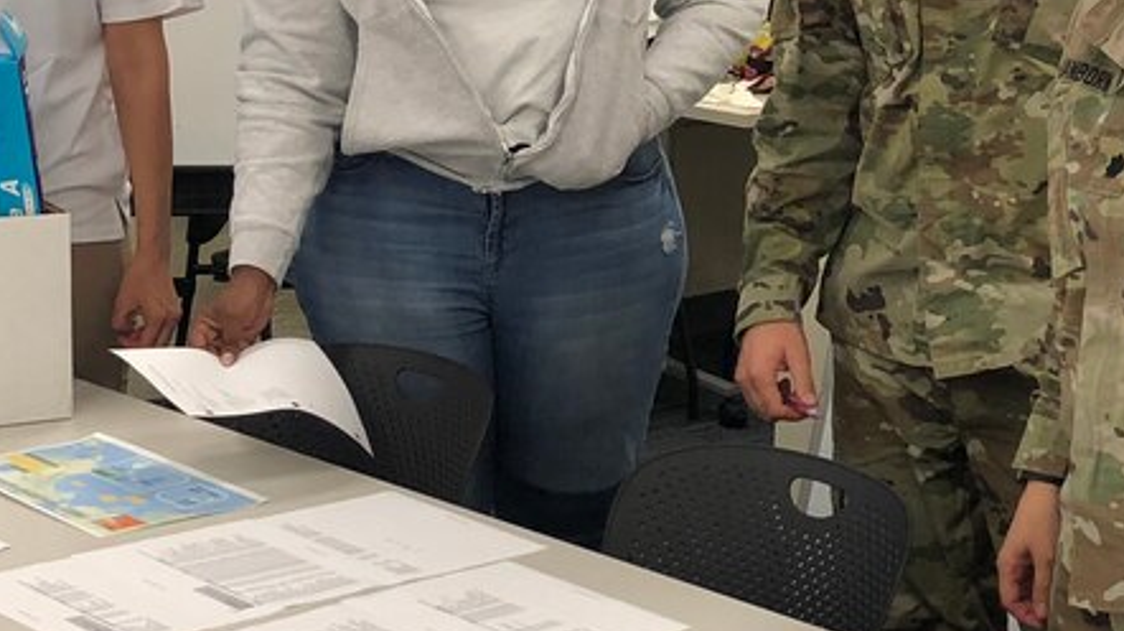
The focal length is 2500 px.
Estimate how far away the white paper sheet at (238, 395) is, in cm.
279.7
